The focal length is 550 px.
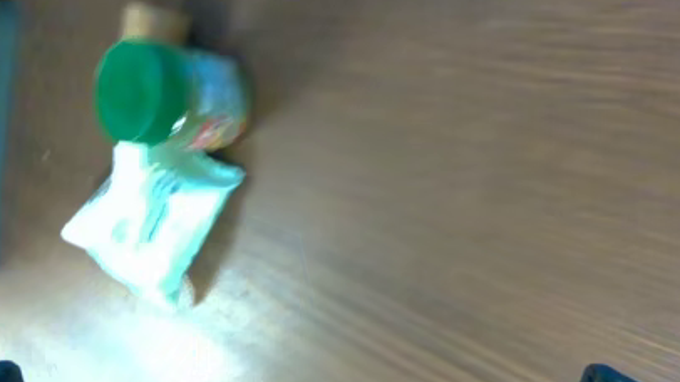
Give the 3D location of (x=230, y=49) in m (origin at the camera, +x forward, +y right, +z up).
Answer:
(0.393, -0.081, 0.103)

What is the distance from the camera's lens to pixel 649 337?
25.5cm

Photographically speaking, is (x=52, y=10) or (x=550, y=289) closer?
(x=550, y=289)

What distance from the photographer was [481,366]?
0.296m

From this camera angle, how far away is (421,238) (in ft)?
1.031

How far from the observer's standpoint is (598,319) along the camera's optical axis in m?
0.265

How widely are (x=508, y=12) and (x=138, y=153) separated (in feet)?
0.870

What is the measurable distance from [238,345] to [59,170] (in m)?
0.282

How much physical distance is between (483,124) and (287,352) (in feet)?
0.651

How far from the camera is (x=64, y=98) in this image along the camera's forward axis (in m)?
0.518

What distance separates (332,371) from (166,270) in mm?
142

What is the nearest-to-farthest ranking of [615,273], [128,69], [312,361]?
1. [615,273]
2. [128,69]
3. [312,361]

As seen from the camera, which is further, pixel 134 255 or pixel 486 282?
pixel 134 255

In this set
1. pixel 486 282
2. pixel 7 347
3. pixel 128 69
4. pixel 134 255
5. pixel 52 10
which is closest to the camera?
pixel 486 282

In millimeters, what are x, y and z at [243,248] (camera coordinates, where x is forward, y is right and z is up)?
(390, -70, -42)

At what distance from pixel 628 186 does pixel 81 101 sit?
460 mm

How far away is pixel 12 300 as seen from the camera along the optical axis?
588 millimetres

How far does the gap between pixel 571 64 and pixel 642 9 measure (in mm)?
35

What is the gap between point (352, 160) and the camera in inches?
13.29

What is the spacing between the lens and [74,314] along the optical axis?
51.7 cm

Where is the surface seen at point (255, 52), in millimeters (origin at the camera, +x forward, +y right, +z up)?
(379, -60, 97)

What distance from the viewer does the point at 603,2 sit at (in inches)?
10.31

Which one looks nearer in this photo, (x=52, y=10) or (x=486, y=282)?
(x=486, y=282)
